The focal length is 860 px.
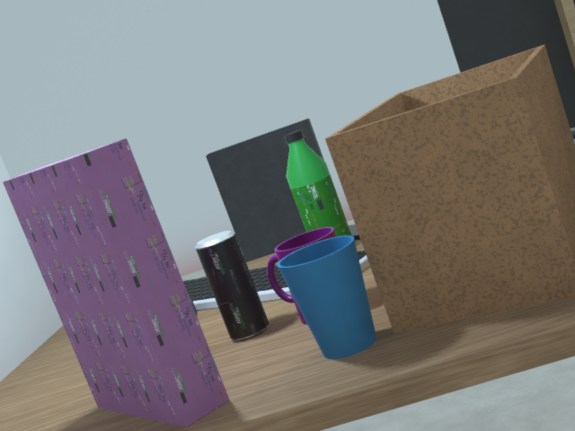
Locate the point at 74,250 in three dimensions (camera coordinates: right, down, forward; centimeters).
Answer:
(-22.3, 3.7, 90.8)

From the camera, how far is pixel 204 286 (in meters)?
1.41

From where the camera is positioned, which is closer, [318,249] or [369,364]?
[369,364]

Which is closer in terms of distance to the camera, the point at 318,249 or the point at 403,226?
the point at 403,226

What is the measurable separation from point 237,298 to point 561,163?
1.377 ft

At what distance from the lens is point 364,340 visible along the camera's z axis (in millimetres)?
896

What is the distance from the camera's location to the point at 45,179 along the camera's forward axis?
0.89 meters

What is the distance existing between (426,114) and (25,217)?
0.46 metres

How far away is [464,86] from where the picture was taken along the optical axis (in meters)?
1.10

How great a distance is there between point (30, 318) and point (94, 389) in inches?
20.92

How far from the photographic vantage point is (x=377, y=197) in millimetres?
876

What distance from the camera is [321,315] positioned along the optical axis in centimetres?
88.5

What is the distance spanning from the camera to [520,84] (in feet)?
2.64

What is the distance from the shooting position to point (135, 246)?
0.85 metres

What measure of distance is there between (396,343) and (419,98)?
1.252 feet

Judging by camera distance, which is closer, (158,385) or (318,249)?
(158,385)

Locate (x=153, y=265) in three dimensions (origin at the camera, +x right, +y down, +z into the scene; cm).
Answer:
(-13.3, 4.9, 85.7)
